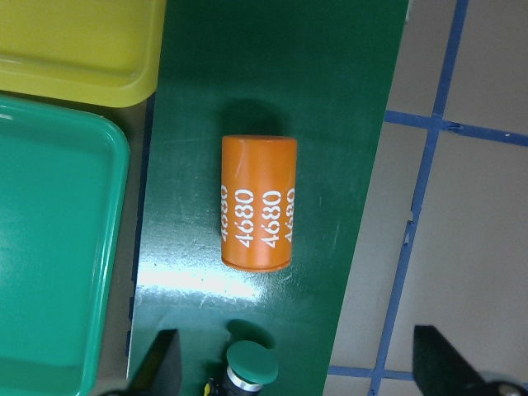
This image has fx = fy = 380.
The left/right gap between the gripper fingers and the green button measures 0.02 metres left.
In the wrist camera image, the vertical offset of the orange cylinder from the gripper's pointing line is 0.06 metres up.
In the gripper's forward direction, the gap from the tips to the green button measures 0.10 metres.
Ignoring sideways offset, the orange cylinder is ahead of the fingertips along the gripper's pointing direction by 0.07 metres.
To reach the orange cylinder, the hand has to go left.
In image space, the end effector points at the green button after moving down.
